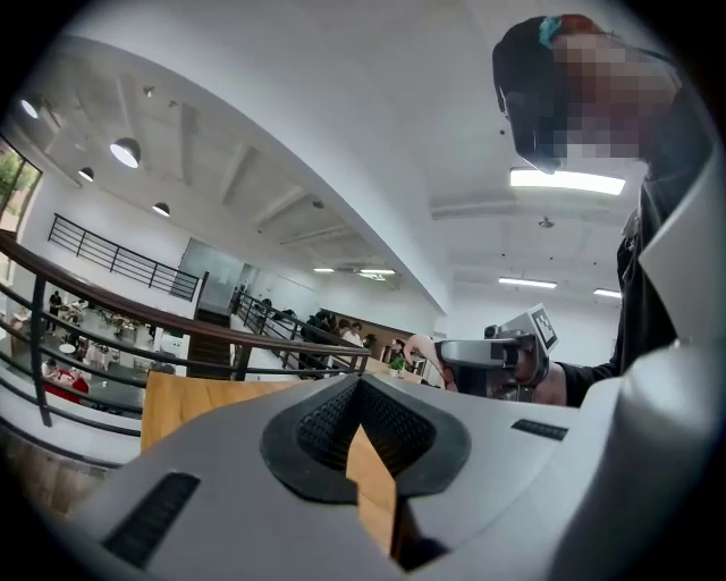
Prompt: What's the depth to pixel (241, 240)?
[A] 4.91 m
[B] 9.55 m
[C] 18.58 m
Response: A

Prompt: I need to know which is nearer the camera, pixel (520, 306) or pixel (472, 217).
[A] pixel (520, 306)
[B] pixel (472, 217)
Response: B

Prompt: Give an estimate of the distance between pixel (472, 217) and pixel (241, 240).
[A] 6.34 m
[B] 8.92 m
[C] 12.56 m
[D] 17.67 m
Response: A

